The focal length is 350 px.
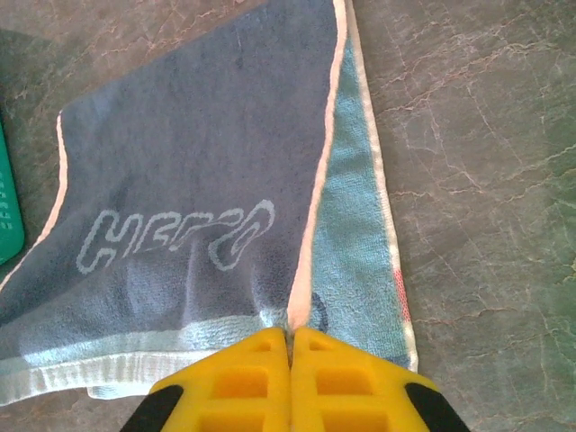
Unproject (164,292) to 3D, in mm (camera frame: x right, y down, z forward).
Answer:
(-65, 40, 178)

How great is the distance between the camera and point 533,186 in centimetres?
17.4

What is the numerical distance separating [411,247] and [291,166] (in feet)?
0.280

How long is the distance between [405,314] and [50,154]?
0.335m

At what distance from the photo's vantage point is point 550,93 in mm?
175

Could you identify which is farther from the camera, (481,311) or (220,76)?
(220,76)

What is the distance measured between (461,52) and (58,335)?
269 millimetres

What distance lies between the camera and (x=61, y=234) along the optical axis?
265mm

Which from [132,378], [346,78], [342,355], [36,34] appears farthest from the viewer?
[36,34]

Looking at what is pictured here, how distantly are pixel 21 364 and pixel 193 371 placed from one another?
0.184 m

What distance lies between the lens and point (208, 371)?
0.227 ft

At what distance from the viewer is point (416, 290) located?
0.192 metres

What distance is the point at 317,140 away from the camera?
0.212 m

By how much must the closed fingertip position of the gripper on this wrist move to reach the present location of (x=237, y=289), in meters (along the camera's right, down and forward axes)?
(-0.025, 0.000, 0.068)

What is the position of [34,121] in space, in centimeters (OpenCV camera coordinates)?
(-25.0, -8.9, 33.9)

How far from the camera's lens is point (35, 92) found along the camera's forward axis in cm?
34.2

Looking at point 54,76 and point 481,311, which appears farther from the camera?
point 54,76

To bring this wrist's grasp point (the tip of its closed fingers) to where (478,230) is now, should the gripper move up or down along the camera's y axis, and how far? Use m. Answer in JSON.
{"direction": "up", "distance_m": 0.026}

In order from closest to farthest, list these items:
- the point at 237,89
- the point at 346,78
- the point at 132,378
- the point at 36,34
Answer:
the point at 132,378, the point at 346,78, the point at 237,89, the point at 36,34

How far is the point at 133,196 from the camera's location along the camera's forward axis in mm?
265

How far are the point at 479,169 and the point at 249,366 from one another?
6.50 inches

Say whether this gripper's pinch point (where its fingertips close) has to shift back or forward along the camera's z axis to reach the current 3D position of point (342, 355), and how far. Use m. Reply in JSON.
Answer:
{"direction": "back", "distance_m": 0.018}

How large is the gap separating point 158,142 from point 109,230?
0.076m

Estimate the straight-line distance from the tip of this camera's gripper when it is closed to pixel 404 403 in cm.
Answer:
4.0

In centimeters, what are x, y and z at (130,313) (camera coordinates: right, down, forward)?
(-8.5, 5.3, 18.4)

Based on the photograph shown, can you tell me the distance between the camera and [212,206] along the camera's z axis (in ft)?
0.766

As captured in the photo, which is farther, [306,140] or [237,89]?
[237,89]
